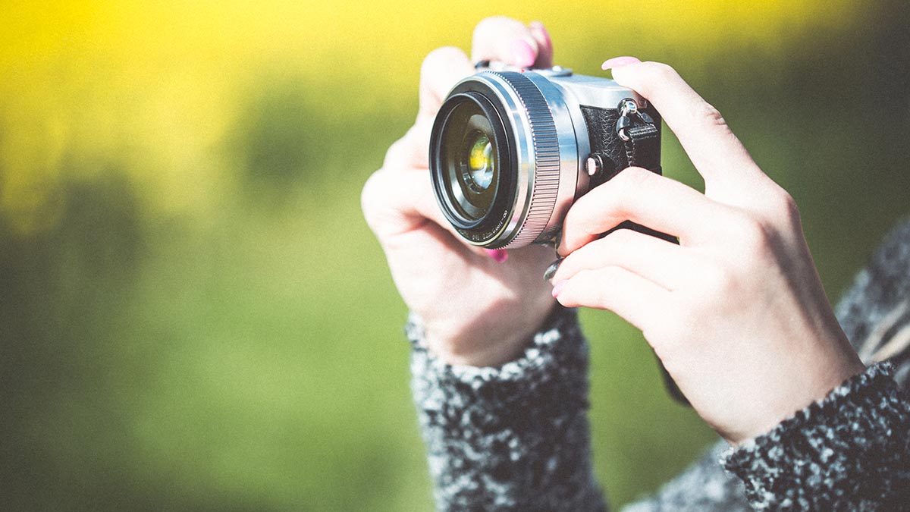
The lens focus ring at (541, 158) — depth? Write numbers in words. forty centimetres
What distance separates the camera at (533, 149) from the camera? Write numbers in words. forty centimetres
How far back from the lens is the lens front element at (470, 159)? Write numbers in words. forty-four centimetres
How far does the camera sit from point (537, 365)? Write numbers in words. fifty-one centimetres
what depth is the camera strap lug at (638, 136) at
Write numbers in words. forty centimetres
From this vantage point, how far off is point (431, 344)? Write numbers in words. fifty-three centimetres
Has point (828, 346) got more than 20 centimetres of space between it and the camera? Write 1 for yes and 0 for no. 1
